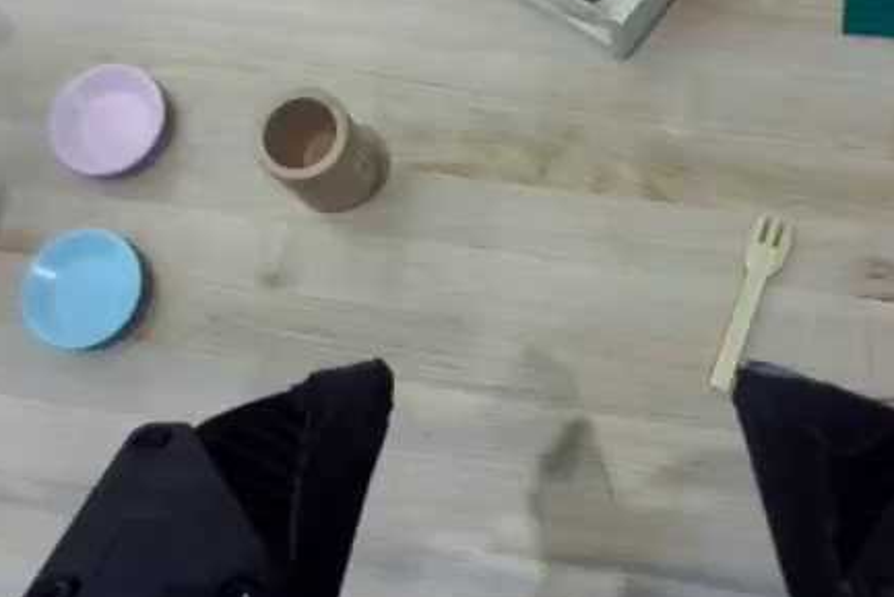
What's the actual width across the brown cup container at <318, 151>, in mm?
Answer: The brown cup container at <318, 151>: about 76 mm.
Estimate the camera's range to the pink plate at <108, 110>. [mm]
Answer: It's about 511 mm away.
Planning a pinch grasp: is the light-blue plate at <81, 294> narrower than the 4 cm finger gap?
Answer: Nope
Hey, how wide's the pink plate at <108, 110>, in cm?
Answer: I'd estimate 8.2 cm.
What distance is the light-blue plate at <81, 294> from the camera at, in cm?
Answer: 48.7 cm or so.
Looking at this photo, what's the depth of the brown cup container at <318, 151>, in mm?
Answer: It's about 474 mm away.
